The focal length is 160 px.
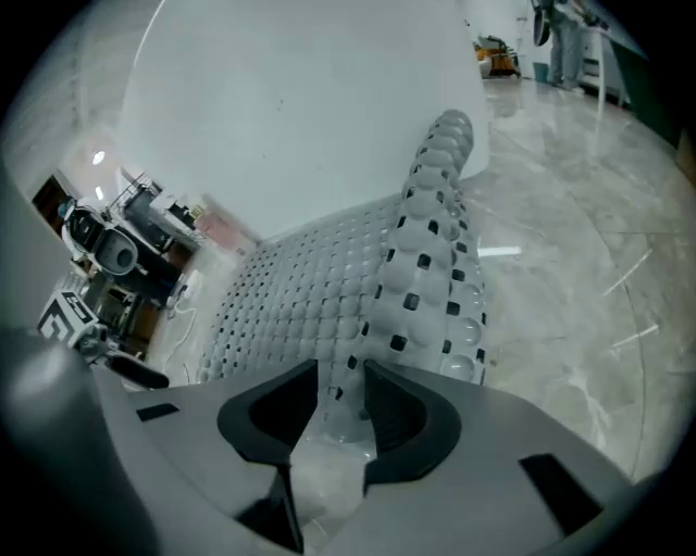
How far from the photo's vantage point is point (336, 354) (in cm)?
16.8

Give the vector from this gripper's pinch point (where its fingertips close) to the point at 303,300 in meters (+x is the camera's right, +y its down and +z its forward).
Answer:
(-0.053, -0.022, 0.128)

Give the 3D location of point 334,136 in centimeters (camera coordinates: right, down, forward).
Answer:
(-1.6, -22.0, 20.5)

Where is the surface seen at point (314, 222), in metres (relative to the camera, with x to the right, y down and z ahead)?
(-0.067, -0.128, 0.353)

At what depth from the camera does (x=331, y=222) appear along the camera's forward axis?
12.50 inches

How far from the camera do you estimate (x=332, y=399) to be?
146mm

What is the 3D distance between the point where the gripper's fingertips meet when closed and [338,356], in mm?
66

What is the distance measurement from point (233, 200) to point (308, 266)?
28.1cm

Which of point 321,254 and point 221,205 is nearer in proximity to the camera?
point 321,254

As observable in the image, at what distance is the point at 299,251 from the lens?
313mm

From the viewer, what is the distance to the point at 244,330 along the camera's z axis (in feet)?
0.858

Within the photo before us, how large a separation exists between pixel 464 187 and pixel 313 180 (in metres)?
0.262

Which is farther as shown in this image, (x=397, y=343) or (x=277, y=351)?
(x=277, y=351)

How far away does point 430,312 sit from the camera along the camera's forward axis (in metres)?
0.103

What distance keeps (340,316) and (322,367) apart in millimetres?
61

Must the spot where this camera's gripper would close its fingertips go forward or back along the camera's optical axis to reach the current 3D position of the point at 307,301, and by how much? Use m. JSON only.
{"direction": "forward", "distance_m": 0.124}

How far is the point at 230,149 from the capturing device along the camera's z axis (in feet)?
0.737

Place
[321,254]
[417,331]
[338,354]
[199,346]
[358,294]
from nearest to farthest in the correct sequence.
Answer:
[417,331]
[338,354]
[358,294]
[321,254]
[199,346]

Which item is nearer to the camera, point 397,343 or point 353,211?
point 397,343

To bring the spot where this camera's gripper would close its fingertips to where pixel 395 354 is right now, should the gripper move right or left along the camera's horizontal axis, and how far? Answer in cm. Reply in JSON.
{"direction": "right", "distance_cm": 4.0}

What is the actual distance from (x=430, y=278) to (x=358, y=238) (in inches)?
6.40

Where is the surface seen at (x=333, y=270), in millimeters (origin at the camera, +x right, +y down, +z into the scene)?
(-17, -12, 239)

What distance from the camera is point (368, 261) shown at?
0.218 meters

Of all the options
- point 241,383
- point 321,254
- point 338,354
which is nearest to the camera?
point 241,383

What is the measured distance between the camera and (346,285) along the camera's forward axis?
0.701 feet

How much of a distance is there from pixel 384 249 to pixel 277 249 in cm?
25.9

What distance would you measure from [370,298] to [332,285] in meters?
0.062
